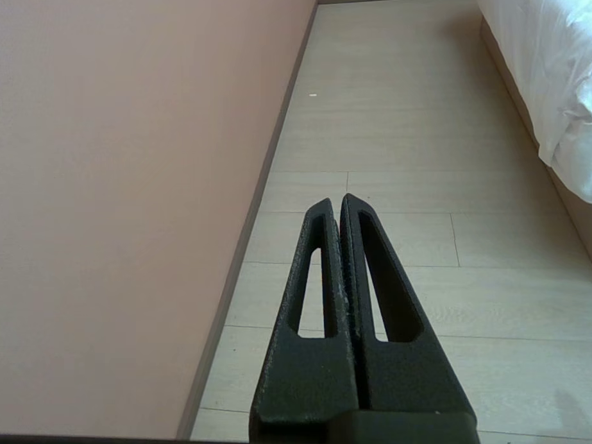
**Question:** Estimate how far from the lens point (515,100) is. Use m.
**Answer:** 1.512 m.

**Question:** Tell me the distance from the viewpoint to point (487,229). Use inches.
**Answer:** 43.6 in.

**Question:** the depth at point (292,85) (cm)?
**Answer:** 180.4 cm.

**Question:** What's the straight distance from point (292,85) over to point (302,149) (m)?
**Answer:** 0.472 m.

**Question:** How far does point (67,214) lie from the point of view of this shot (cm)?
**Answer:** 48.7 cm.

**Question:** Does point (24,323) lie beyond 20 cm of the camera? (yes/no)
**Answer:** Yes.

